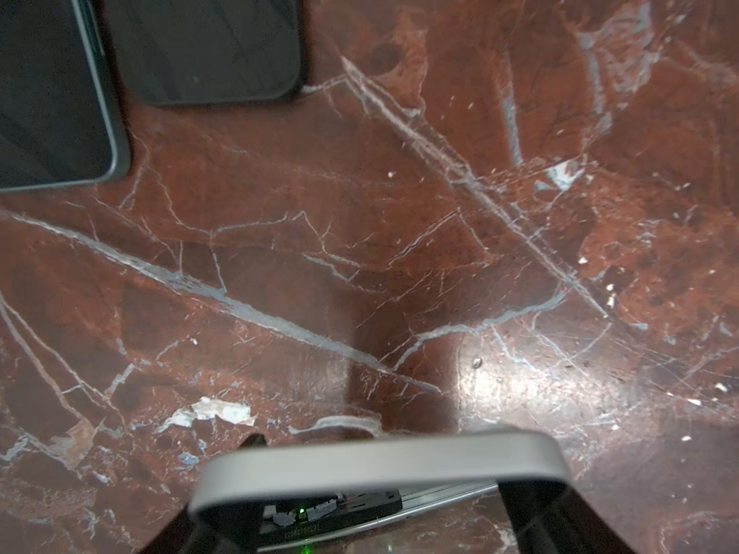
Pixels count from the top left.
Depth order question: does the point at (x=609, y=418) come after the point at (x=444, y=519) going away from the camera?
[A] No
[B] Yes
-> [A]
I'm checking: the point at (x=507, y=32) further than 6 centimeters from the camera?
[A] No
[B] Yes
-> [B]
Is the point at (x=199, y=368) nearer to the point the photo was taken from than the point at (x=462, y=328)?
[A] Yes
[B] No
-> [B]
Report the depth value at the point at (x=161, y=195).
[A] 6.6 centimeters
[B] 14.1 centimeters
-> [B]
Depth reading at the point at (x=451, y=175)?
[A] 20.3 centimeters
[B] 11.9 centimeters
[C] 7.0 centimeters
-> [B]
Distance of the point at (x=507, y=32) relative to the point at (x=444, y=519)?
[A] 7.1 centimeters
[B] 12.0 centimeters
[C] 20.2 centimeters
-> [C]
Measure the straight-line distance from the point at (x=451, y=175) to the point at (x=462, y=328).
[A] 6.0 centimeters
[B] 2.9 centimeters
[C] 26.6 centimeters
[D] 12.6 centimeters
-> [A]
